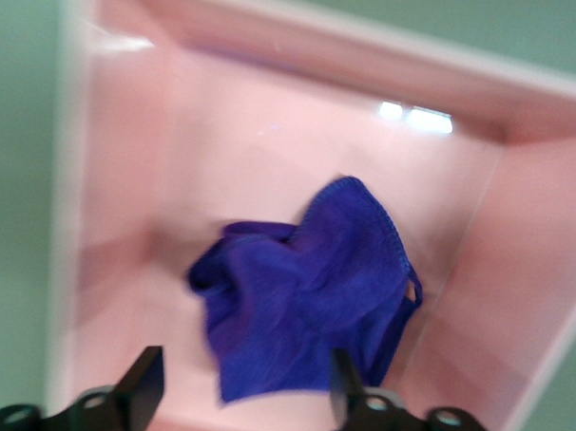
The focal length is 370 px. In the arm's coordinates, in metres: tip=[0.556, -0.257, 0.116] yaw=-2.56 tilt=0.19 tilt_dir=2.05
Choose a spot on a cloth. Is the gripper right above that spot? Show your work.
Cloth: at (292, 293)
Spot straight below the gripper: (257, 292)
Error right in the picture ≈ 0.022 m
Error up in the picture ≈ -0.008 m
Picture right, in the arm's axes = (cos(yaw), sin(yaw)) = (cos(-2.56), sin(-2.56)) = (-0.836, -0.549)
Picture up, in the arm's axes = (-sin(yaw), cos(yaw)) = (0.549, -0.836)
Move = error right × picture right + error up × picture up = 0.022 × (-0.836, -0.549) + (-0.008) × (0.549, -0.836) = (-0.023, -0.005) m
Goal = tip + move = (0.556, -0.257) + (-0.023, -0.005) = (0.533, -0.262) m
Distance to move = √((-0.023)² + (-0.005)²) = 0.024 m
Lined up (within 0.02 m)? 0.024 ≥ 0.02, so no
